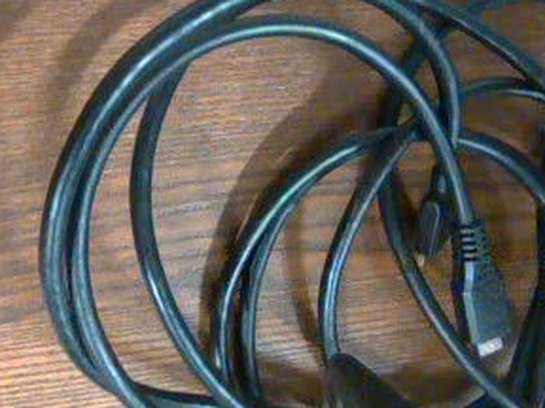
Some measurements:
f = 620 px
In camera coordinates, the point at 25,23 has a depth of 16.4 centimeters.
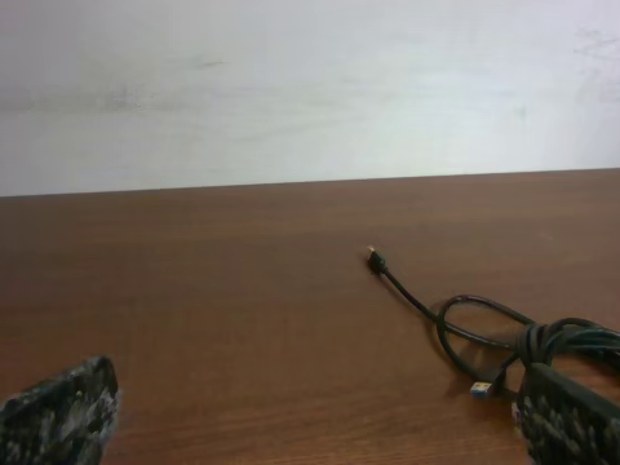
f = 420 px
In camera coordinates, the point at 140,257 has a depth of 45.8 centimeters.
